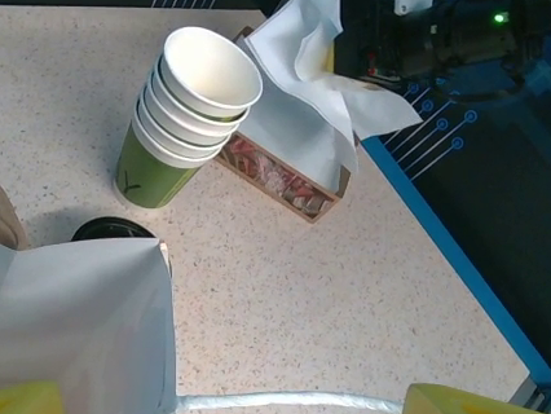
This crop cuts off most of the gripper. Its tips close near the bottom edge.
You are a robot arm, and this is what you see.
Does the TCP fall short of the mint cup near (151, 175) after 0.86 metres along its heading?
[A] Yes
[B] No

[B]

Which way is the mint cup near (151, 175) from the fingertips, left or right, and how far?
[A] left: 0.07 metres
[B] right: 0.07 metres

[A]

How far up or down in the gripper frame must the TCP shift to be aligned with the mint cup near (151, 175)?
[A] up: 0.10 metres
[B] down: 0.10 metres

[B]

